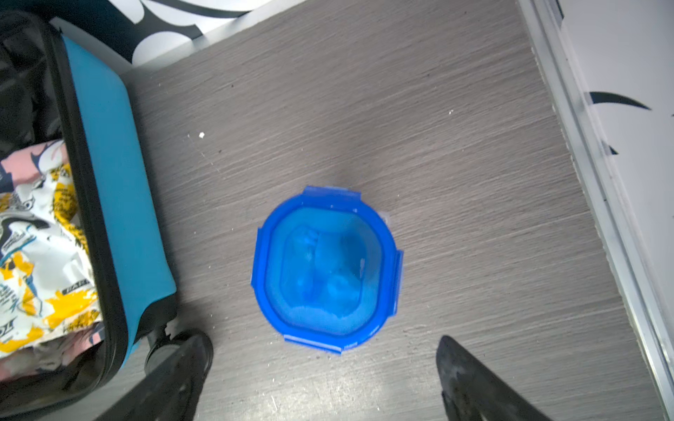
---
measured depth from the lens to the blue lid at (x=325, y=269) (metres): 0.135
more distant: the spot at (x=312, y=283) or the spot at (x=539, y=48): spot at (x=539, y=48)
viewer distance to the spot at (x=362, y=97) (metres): 0.283
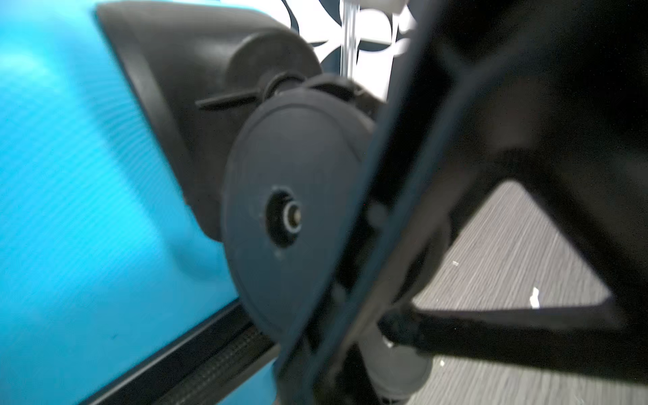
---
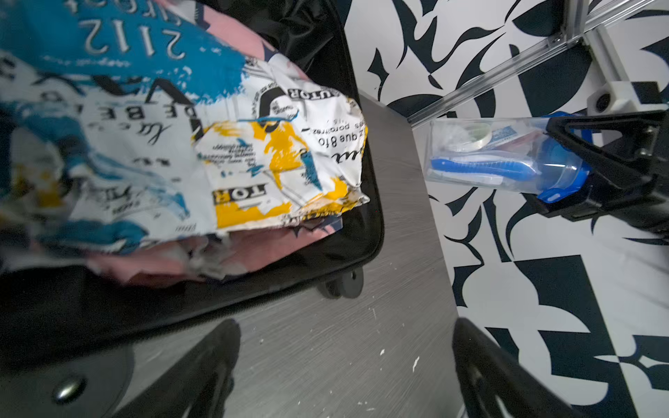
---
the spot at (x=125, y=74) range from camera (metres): 0.152
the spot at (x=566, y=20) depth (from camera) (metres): 0.508
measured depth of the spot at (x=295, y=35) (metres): 0.352
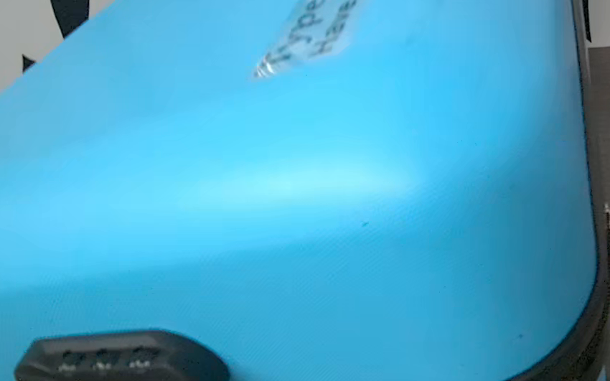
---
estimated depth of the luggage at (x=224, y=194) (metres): 0.125
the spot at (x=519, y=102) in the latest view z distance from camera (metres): 0.106
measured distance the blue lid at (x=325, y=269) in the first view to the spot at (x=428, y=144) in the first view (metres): 0.204
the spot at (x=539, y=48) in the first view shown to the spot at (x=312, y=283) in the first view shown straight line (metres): 0.331
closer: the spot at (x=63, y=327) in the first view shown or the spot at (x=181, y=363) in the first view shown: spot at (x=181, y=363) in the first view shown
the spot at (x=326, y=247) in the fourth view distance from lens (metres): 0.113
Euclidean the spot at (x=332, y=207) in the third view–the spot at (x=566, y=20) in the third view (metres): 0.670
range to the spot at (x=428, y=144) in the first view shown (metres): 0.267
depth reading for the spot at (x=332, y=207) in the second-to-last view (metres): 0.267
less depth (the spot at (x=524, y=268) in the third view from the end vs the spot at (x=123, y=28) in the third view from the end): spot at (x=123, y=28) in the third view from the end
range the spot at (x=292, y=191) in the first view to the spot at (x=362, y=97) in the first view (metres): 0.135
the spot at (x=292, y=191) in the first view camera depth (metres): 0.293
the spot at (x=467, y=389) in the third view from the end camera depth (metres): 0.167
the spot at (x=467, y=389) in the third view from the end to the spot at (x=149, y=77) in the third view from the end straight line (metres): 0.248
